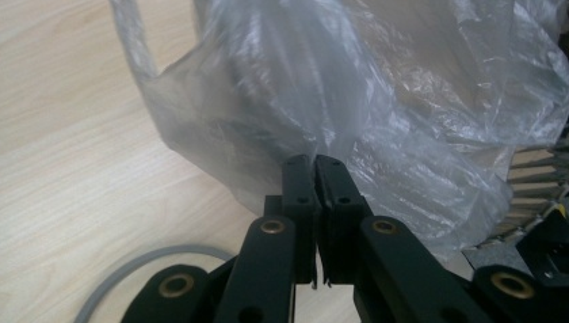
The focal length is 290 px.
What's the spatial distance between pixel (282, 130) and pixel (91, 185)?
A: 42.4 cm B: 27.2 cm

B

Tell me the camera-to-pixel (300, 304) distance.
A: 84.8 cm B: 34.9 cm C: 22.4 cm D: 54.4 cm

B

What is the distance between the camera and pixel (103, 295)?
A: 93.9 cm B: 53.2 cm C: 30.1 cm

C

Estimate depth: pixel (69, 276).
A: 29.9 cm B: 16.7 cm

A

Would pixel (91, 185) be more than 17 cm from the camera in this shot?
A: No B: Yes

B

